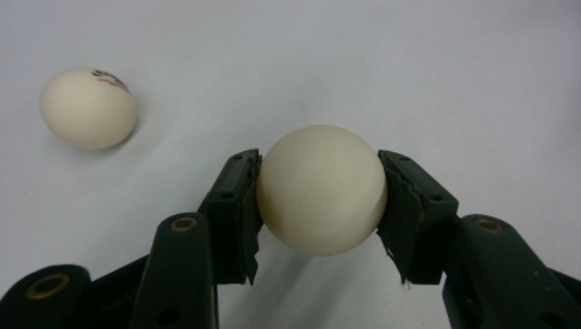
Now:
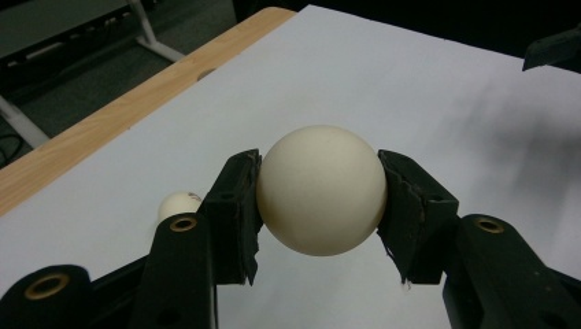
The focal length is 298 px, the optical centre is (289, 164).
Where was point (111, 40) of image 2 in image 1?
out of view
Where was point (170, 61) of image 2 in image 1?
out of view
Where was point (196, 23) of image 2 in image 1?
out of view
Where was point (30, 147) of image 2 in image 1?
out of view
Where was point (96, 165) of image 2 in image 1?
out of view
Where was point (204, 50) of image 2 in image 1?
out of view
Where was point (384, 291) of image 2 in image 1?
hidden
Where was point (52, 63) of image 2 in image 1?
out of view
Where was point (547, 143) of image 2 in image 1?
out of view
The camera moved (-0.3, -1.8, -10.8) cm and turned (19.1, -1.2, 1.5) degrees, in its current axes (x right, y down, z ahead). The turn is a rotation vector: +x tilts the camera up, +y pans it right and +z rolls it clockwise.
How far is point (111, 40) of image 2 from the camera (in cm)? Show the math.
Match in image 1: out of view, so can't triangulate
Estimated depth ≈ 175.7 cm
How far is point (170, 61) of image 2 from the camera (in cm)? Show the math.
Match in image 1: out of view, so can't triangulate
Estimated depth ≈ 154.6 cm
